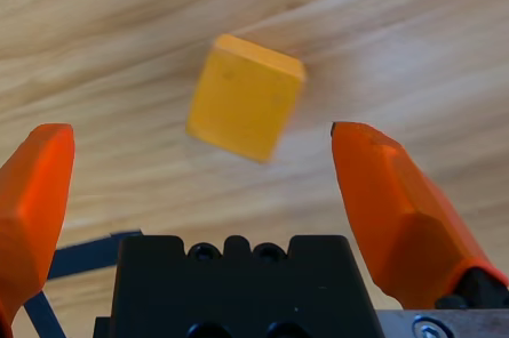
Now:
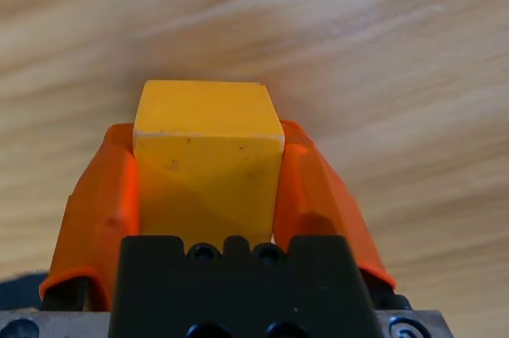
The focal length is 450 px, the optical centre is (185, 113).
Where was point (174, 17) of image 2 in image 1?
[239, 27]
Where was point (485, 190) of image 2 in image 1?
[481, 158]
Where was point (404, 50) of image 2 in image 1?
[404, 47]
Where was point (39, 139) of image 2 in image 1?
[139, 119]
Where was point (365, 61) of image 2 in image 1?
[376, 55]
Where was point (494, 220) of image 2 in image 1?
[493, 186]
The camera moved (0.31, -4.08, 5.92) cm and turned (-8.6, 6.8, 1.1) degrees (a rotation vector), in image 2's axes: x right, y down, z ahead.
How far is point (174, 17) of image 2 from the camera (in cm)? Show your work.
In image 1: (239, 27)
Lens distortion: small
With the camera's turn undone = (239, 27) rotated by (8.6, -6.8, -1.1) degrees = (184, -45)
Disparity in y = -45 - 17 = -62 px
Pixels from centre = -45 - 113 = -158 px
Depth = (focal length * move down - pixels from centre * move ahead) / disparity = (450 * (-4.08) - (-158) * 5.92) / (-62) = (-1836 - (-935.36)) / (-62) = -900.64 / (-62) = 14.5 cm
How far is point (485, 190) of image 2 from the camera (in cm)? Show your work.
In image 1: (481, 158)
Lens distortion: small
With the camera's turn undone = (481, 158) rotated by (8.6, -6.8, -1.1) degrees = (409, 85)
Disparity in y = 85 - 190 = -105 px
Pixels from centre = 85 - 113 = -28 px
Depth = (focal length * move down - pixels from centre * move ahead) / disparity = (450 * (-4.08) - (-28) * 5.92) / (-105) = (-1836 - (-165.76)) / (-105) = -1670.24 / (-105) = 15.9 cm
